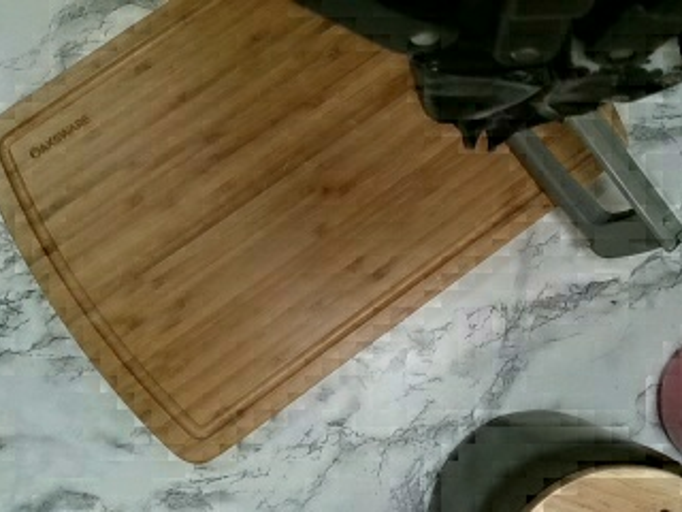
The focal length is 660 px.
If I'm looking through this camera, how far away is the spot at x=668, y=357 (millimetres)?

480mm.

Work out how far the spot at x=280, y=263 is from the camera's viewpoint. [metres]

0.476m.

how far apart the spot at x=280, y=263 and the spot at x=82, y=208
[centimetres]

14.7cm.

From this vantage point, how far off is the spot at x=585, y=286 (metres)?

0.487m.

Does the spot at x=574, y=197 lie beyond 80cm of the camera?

No.

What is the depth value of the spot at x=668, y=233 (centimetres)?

41.1cm.

